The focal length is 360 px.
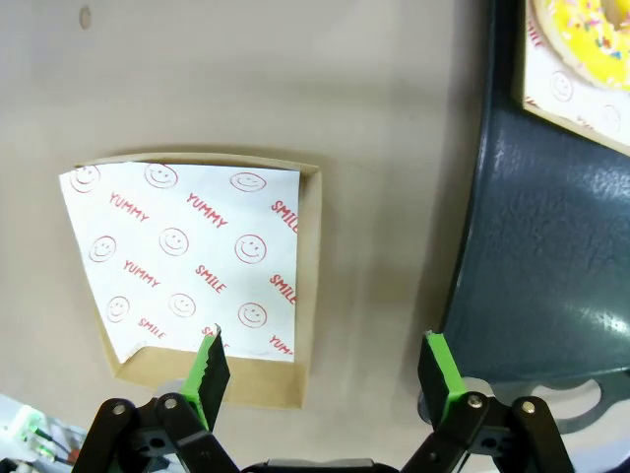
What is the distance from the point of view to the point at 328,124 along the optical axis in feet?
0.56

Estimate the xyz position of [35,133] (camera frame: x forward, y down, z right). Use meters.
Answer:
(0.169, -0.071, -0.181)

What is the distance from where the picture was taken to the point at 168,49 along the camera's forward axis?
15.5 cm

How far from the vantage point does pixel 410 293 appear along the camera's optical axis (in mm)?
204

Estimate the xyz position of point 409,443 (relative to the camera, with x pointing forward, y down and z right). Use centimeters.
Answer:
(25.0, 15.9, 7.2)

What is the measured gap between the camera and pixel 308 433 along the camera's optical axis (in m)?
0.24

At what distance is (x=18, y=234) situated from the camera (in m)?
0.19

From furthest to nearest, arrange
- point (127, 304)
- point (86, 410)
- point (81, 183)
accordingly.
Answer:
point (86, 410), point (127, 304), point (81, 183)

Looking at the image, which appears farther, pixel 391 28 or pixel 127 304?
pixel 127 304

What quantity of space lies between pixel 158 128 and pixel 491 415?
19.4cm

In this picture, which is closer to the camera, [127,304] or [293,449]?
[127,304]

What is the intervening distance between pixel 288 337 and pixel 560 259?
0.18 m

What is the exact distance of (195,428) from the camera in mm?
83

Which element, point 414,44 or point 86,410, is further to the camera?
point 86,410

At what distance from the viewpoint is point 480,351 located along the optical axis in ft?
0.70

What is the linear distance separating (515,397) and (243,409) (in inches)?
7.95

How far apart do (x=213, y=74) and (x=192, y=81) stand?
0.01m

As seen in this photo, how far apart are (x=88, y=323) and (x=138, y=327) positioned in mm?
52

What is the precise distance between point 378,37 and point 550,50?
9.4 cm

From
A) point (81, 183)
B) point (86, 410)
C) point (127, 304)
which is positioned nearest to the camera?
point (81, 183)

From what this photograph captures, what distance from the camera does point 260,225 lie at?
0.18 metres

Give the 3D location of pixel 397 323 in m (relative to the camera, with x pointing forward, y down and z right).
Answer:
(0.211, 0.048, 0.047)

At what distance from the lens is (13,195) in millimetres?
183
